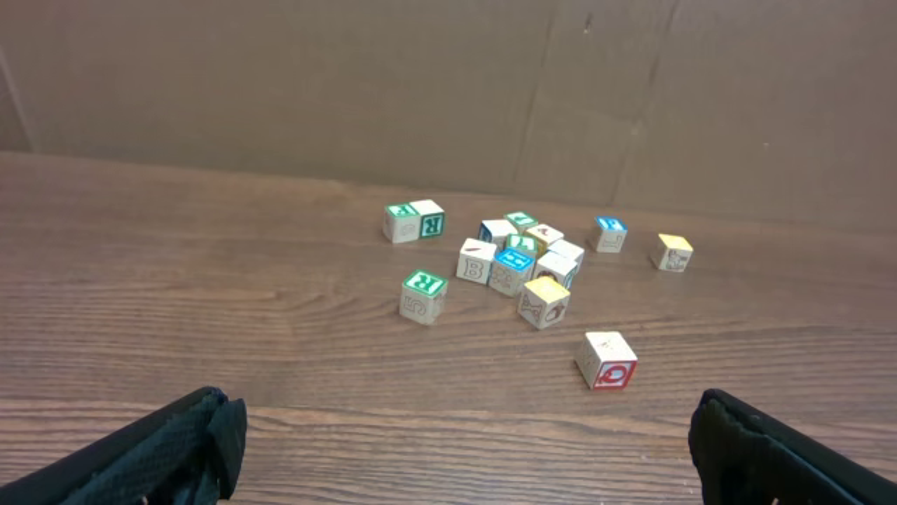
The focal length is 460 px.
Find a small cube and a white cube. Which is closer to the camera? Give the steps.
Small cube: at (543, 303), depth ≈ 38.0 cm
White cube: at (674, 251), depth ≈ 49.8 cm
Compare the depths: 38.0 < 49.8
Closer to the camera: small cube
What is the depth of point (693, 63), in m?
0.564
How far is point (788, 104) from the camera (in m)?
0.596
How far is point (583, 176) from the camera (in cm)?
63.3
